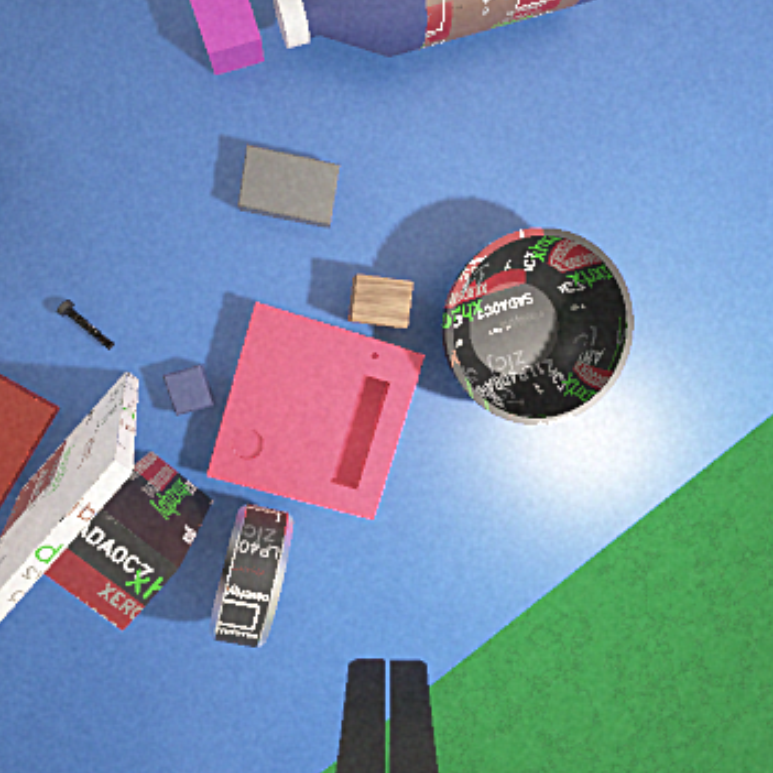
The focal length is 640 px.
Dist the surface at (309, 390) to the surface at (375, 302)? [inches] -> 2.8
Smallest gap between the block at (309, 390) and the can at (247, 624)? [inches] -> 0.4
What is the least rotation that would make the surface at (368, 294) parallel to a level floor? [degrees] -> 1
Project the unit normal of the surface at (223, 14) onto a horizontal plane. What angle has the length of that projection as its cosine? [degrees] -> 90
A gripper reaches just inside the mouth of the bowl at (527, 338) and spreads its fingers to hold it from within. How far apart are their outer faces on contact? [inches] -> 4.4
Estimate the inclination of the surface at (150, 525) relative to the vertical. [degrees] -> 0
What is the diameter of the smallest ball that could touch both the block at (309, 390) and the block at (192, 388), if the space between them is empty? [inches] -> 0.3
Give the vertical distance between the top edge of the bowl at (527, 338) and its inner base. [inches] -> 2.0
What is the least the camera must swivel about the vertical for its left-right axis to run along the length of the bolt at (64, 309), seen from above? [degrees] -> 43
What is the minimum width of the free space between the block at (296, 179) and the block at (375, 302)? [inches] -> 1.4
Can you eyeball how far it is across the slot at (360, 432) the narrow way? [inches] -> 0.7
